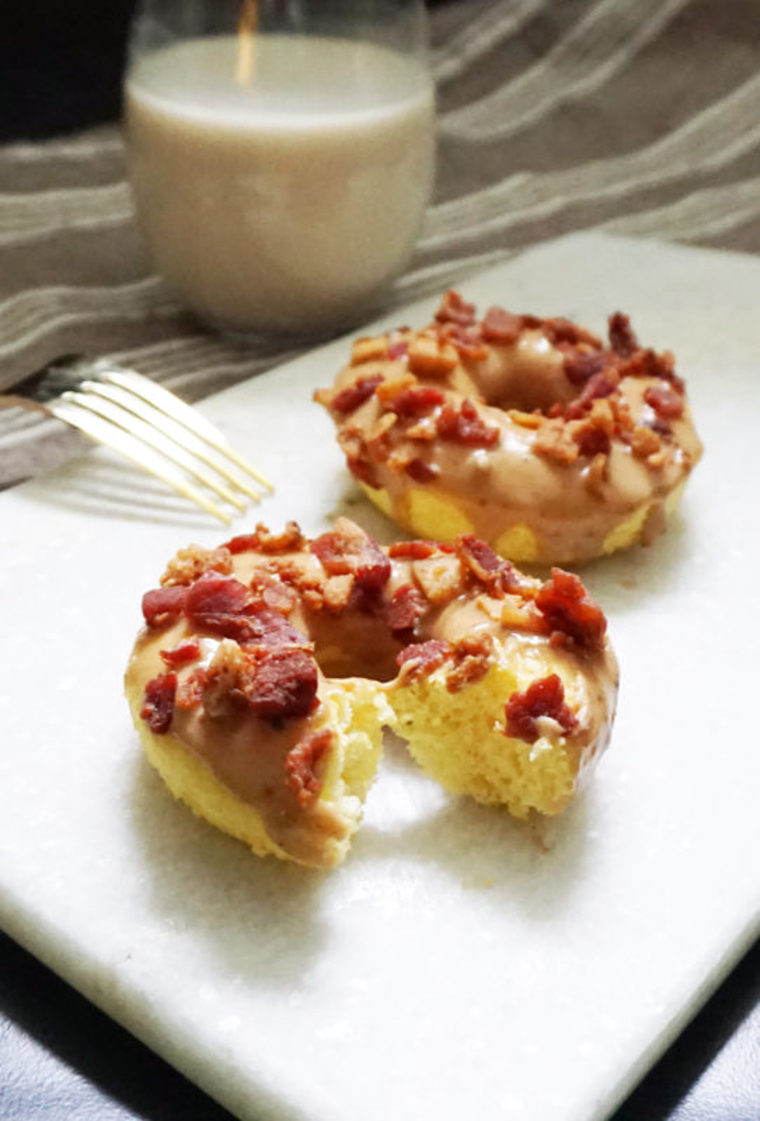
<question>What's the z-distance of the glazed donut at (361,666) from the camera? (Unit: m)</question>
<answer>about 0.330 m</answer>
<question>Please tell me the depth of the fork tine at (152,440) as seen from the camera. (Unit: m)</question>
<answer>about 0.396 m</answer>
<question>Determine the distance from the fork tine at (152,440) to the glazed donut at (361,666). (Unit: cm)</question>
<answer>about 8.9 cm</answer>
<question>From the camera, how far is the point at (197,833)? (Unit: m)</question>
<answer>about 0.304 m</answer>
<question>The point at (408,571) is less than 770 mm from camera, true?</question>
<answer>yes</answer>
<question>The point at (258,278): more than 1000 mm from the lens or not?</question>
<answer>no</answer>
